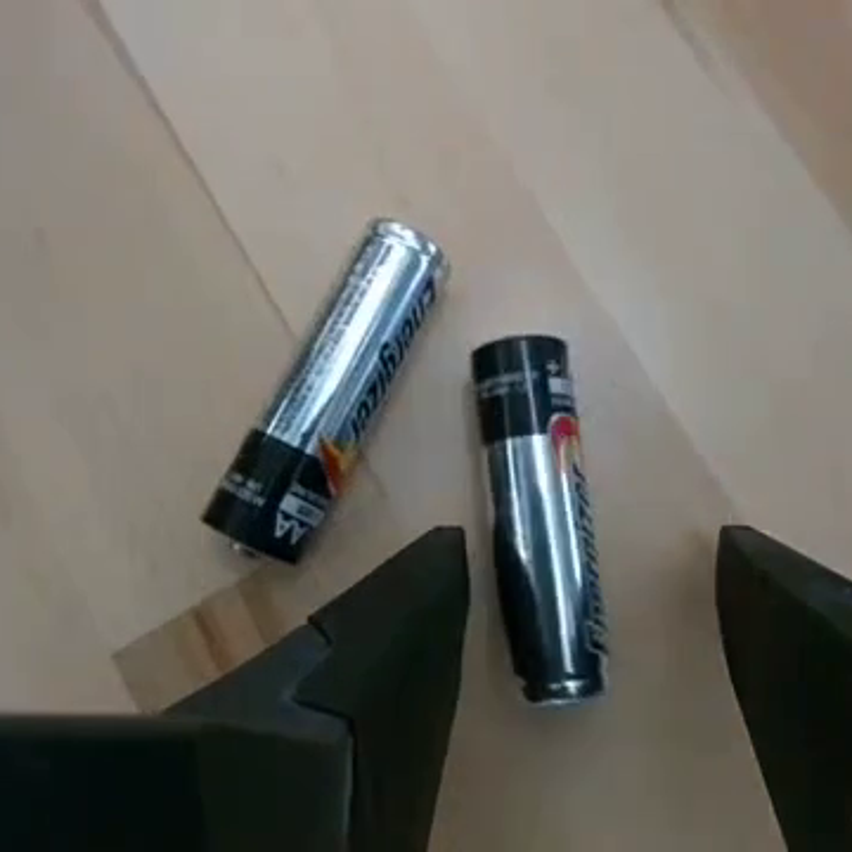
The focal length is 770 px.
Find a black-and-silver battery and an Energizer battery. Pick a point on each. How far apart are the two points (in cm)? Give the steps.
Black-and-silver battery: pixel (521, 377), depth ≈ 10.5 cm
Energizer battery: pixel (285, 476), depth ≈ 9.8 cm
Difference in the image plane ≈ 3.3 cm
Depth difference = 10.5 - 9.8 = 0.7 cm
Total distance = sqrt(difference in the image plane^2 + depth difference^2) = sqrt(3.3^2 + 0.7^2) = 3.4 cm
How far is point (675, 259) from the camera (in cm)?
12.1
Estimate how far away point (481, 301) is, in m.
0.12
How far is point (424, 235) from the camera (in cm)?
11.9
